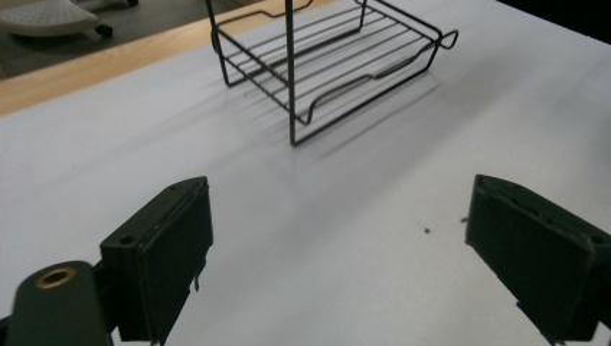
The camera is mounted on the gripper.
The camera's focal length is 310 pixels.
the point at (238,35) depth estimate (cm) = 38
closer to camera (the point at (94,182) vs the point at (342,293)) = point at (342,293)
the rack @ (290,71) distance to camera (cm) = 21
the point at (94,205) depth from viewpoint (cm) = 23
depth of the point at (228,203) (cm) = 23
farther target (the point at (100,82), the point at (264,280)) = point at (100,82)
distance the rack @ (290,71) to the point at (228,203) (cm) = 10
